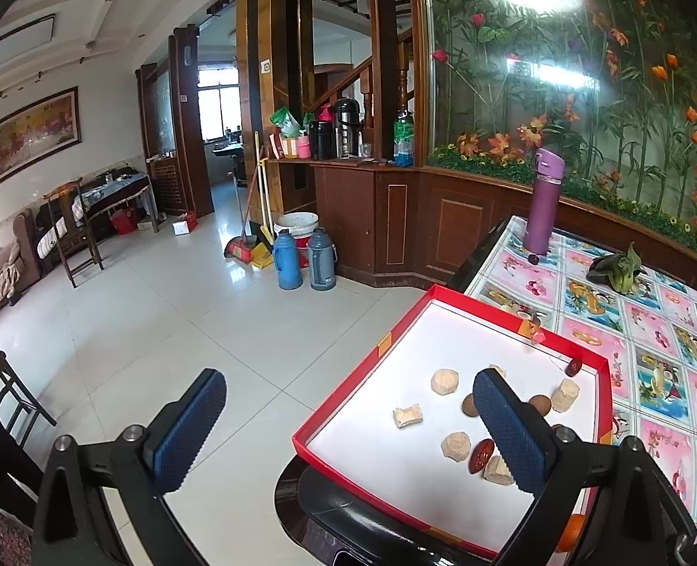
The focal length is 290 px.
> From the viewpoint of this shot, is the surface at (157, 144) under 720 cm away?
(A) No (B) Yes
B
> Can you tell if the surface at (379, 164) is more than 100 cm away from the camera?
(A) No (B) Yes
B
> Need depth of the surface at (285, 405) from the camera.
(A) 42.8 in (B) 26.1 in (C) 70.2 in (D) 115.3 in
A
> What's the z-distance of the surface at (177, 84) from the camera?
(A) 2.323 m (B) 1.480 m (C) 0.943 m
A
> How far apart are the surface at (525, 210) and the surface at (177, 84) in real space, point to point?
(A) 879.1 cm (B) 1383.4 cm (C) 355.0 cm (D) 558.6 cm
C
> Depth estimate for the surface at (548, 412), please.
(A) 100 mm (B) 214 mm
B
